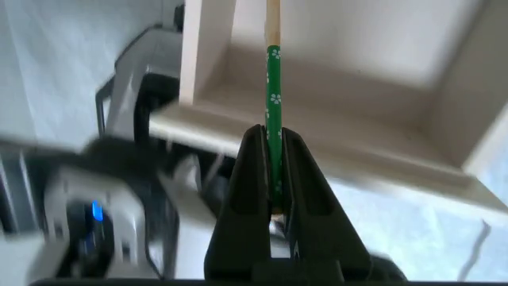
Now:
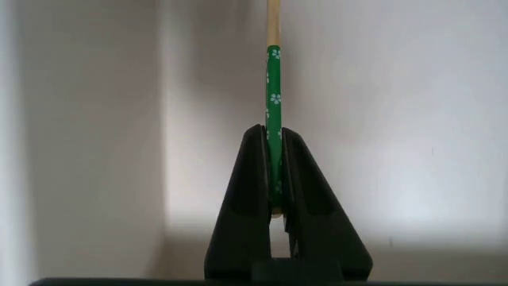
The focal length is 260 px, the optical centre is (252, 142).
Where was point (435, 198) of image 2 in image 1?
[394, 47]
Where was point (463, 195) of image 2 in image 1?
[411, 49]
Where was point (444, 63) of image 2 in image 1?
out of view
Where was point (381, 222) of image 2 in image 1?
[358, 57]
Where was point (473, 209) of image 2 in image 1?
[414, 58]
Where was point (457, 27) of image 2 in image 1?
out of view
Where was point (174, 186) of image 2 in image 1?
[239, 12]
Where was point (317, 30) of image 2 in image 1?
out of view
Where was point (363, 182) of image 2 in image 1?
[355, 29]
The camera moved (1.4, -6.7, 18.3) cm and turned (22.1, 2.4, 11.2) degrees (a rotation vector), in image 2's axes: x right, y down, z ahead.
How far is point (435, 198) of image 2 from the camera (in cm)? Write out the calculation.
In image 1: (394, 47)
Lens distortion: small
With the camera's turn undone = (394, 47) rotated by (-22.1, -2.4, -11.2) degrees = (360, 129)
Disparity in x = 360 - 435 = -75 px
Pixels from centre = 360 - 252 = 108 px
Depth = (focal length * move right - pixels from centre * move ahead) / disparity = (260 * 1.4 - 108 * 18.3) / (-75) = (364 - 1976.4) / (-75) = -1612.4 / (-75) = 21.5 cm
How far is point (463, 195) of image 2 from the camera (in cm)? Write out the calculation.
In image 1: (411, 49)
Lens distortion: small
With the camera's turn undone = (411, 49) rotated by (-22.1, -2.4, -11.2) degrees = (376, 128)
Disparity in x = 376 - 463 = -87 px
Pixels from centre = 376 - 252 = 124 px
Depth = (focal length * move right - pixels from centre * move ahead) / disparity = (260 * 1.4 - 124 * 18.3) / (-87) = (364 - 2269.2) / (-87) = -1905.2 / (-87) = 21.9 cm
